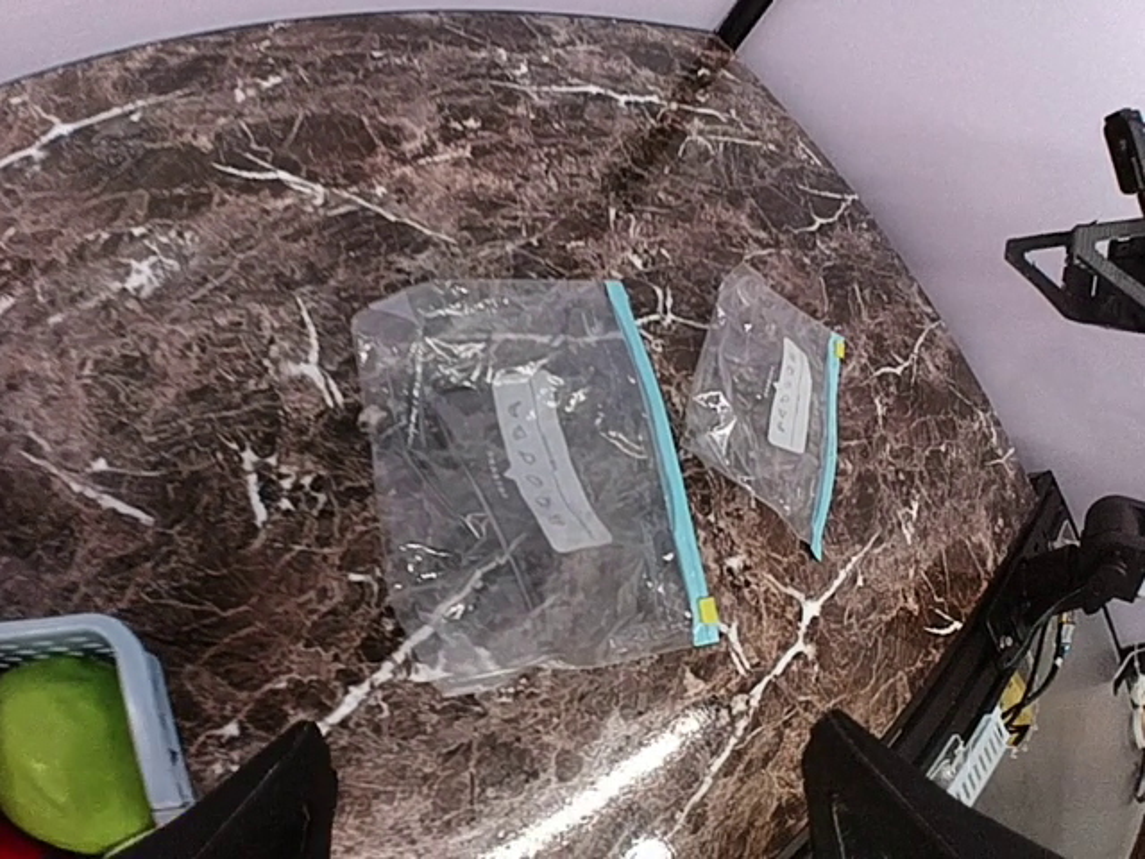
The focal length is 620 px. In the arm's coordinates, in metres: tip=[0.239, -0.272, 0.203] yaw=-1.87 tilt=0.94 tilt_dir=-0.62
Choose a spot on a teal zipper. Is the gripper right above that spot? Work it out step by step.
Teal zipper: at (705, 634)
Going straight down, the gripper lands at: (401, 725)
Offset right in the picture: about 0.166 m
Offset up in the picture: about 0.049 m
Picture right, in the arm's axes = (cos(yaw), sin(yaw)) = (cos(-1.87), sin(-1.87)) = (-0.295, -0.956)
Picture up, in the arm's axes = (-sin(yaw), cos(yaw)) = (0.956, -0.295)
Move = offset right * picture right + offset up * picture up = 0.166 * (-0.295, -0.956) + 0.049 * (0.956, -0.295) = (-0.002, -0.173) m
Target = tip + move = (0.239, -0.272) + (-0.002, -0.173) = (0.237, -0.445) m
Length of the move = sqrt((-0.002)^2 + (-0.173)^2) = 0.173 m
Lined up (within 0.02 m)? 0.173 >= 0.02, so no
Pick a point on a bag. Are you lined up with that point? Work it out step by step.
Bag: at (534, 501)
Going straight down, the gripper lands at: (401, 725)
Offset right in the picture: about 0.063 m
Offset up in the picture: about 0.117 m
Picture right, in the arm's axes = (cos(yaw), sin(yaw)) = (cos(-1.87), sin(-1.87)) = (-0.295, -0.956)
Picture up, in the arm's axes = (-sin(yaw), cos(yaw)) = (0.956, -0.295)
Move = offset right * picture right + offset up * picture up = 0.063 * (-0.295, -0.956) + 0.117 * (0.956, -0.295) = (0.093, -0.095) m
Target = tip + move = (0.239, -0.272) + (0.093, -0.095) = (0.332, -0.367) m
Length of the move = sqrt(0.093^2 + (-0.095)^2) = 0.133 m
Lined up (within 0.02 m)? 0.133 >= 0.02, so no
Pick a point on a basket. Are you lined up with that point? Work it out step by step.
Basket: at (77, 634)
Going straight down, the gripper lands at: (401, 725)
Offset right in the picture: about -0.124 m
Offset up in the picture: about 0.016 m
Picture right, in the arm's axes = (cos(yaw), sin(yaw)) = (cos(-1.87), sin(-1.87)) = (-0.295, -0.956)
Picture up, in the arm's axes = (-sin(yaw), cos(yaw)) = (0.956, -0.295)
Move = offset right * picture right + offset up * picture up = -0.124 * (-0.295, -0.956) + 0.016 * (0.956, -0.295) = (0.052, 0.114) m
Target = tip + move = (0.239, -0.272) + (0.052, 0.114) = (0.291, -0.158) m
Length of the move = sqrt(0.052^2 + 0.114^2) = 0.125 m
Lined up (within 0.02 m)? 0.125 >= 0.02, so no
